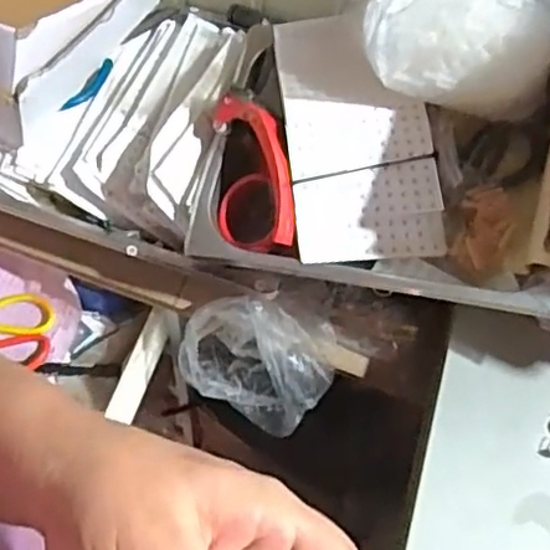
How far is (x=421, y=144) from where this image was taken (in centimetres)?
62.1

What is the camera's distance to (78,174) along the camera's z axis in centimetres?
66.3

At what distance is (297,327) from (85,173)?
25.1cm

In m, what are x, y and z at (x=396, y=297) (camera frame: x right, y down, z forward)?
(0.119, 0.019, 0.707)

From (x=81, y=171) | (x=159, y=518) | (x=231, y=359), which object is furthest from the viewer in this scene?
(x=231, y=359)

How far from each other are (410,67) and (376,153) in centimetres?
7.9

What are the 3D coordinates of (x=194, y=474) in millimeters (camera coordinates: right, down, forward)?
(-30, 71, 267)

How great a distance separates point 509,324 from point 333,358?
0.541 ft

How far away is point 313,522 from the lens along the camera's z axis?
276 millimetres

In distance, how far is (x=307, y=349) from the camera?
692 mm

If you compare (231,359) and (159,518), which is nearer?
(159,518)

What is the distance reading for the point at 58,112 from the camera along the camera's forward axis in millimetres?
701

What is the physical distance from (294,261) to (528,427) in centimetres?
23.4

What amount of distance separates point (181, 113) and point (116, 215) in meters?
0.119

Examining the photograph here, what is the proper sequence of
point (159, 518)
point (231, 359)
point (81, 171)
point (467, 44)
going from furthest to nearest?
point (231, 359)
point (81, 171)
point (467, 44)
point (159, 518)

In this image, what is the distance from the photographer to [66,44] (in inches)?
24.22

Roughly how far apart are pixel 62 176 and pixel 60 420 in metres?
0.429

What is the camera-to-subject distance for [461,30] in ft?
1.822

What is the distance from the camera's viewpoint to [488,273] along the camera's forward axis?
23.84 inches

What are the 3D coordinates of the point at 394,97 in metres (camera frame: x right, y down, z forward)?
(0.107, -0.160, 0.620)

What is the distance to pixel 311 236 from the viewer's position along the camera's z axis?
595mm

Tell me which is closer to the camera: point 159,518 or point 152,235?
point 159,518
